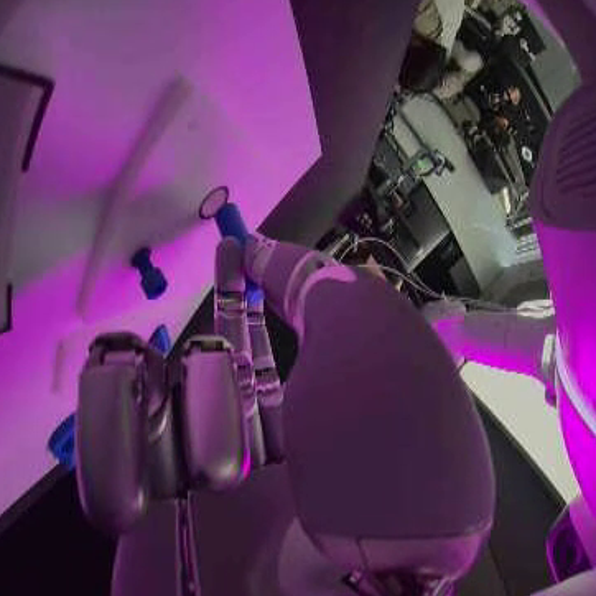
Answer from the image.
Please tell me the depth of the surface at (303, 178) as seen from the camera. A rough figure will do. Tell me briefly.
Around 23cm.
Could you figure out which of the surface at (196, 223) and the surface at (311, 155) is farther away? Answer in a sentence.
That would be the surface at (311, 155).
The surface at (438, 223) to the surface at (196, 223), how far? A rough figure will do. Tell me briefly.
Looks like 168cm.
